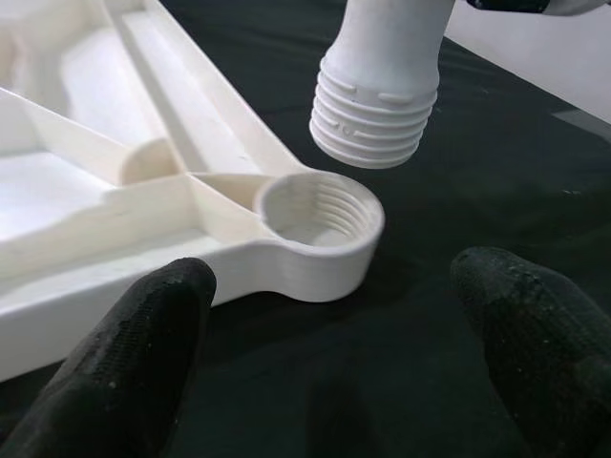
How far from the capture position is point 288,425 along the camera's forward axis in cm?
14.6

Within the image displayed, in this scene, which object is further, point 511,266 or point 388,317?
point 388,317

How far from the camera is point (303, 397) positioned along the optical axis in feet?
0.508

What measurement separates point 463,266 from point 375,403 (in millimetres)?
85

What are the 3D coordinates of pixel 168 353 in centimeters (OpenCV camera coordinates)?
(-2.6, 2.3, 7.1)

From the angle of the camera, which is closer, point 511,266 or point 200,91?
point 511,266

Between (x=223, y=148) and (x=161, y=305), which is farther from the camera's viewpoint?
(x=223, y=148)

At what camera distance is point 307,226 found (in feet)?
0.683

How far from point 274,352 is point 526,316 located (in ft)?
0.389

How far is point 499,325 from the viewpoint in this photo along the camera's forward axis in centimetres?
7.7

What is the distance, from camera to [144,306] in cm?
6.9

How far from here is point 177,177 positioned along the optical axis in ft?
0.637

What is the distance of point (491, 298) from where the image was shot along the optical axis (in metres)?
0.080

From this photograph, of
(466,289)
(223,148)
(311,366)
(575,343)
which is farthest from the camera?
(223,148)

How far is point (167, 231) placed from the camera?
0.204 m

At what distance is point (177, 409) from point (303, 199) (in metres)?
0.142

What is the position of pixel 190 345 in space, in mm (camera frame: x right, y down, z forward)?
(-24, 24, 79)

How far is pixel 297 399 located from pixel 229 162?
0.538 feet

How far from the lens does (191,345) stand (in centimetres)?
8.0

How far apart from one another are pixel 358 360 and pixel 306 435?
0.127ft

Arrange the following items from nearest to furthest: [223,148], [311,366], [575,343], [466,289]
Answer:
[575,343]
[466,289]
[311,366]
[223,148]

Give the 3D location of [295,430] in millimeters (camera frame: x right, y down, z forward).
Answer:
(-5, 75, 144)

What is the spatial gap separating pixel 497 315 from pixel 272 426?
101 mm
